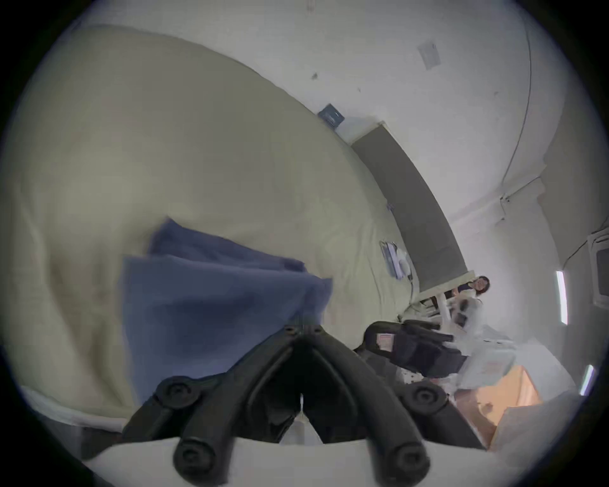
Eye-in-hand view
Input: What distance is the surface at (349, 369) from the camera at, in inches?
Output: Its depth is about 2.4 inches.
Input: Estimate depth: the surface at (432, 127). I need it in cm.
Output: Close to 115.6 centimeters.
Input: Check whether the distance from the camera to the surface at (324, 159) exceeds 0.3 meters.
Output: Yes.
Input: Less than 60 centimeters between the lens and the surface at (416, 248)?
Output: No.
